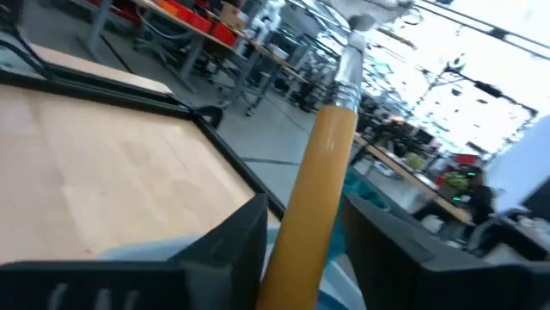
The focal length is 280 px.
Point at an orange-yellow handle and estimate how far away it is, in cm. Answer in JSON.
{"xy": [289, 288], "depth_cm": 7.9}
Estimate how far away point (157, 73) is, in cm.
321.1
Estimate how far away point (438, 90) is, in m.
3.797
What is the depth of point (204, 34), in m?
3.109
